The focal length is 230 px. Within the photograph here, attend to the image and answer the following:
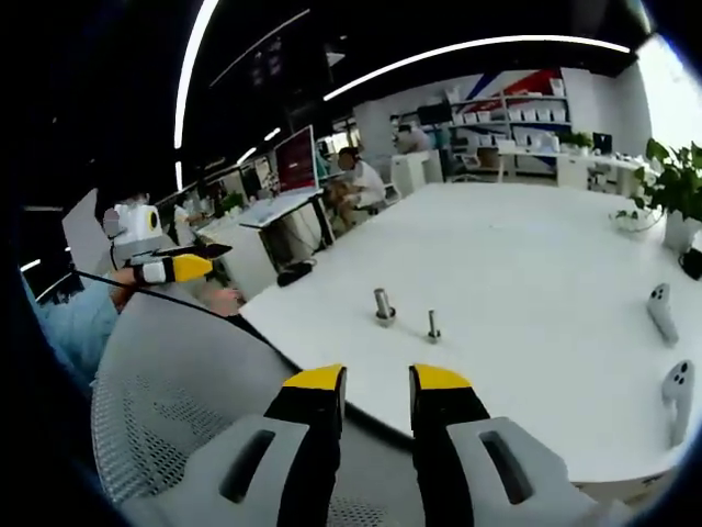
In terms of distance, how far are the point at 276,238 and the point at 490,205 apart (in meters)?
2.097

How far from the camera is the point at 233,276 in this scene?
2.094m

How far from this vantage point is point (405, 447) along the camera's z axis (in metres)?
0.204

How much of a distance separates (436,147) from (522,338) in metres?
4.281

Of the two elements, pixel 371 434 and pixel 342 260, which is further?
pixel 342 260

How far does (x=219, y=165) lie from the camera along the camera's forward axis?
460.1 centimetres

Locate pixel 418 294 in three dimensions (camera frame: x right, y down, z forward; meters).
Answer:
(0.098, 0.060, 0.444)

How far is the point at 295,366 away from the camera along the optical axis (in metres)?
0.365

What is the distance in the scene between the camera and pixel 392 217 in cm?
89.6

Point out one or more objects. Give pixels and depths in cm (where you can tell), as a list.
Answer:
- table [527,275]: 39.1 cm
- potted plant [675,187]

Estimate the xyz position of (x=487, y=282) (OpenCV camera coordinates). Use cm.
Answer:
(23.2, 3.7, 41.1)

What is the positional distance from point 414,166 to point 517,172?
271.6cm

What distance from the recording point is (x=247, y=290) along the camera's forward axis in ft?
7.255

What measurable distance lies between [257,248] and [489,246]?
2.213m

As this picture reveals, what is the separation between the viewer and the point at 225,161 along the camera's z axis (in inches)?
184.55

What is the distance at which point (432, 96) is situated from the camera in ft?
14.773

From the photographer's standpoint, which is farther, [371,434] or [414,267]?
[414,267]

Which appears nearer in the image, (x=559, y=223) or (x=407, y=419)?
(x=407, y=419)
